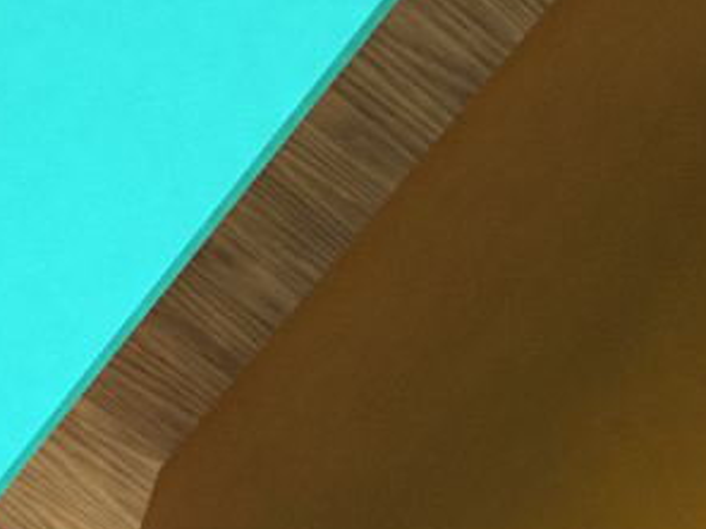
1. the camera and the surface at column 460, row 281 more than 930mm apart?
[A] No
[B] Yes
[A]
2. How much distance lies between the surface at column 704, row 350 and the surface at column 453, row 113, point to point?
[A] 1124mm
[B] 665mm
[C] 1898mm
[B]
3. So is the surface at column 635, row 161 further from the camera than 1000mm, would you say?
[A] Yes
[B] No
[B]
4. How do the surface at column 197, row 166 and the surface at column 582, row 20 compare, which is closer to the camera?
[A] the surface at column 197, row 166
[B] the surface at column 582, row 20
[A]
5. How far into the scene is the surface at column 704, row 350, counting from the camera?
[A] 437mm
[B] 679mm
[A]
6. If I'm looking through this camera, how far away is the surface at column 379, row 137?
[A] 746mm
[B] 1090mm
[B]
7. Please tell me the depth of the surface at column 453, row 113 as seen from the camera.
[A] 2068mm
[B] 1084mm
[B]
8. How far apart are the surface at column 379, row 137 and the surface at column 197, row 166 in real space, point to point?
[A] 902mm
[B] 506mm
[A]
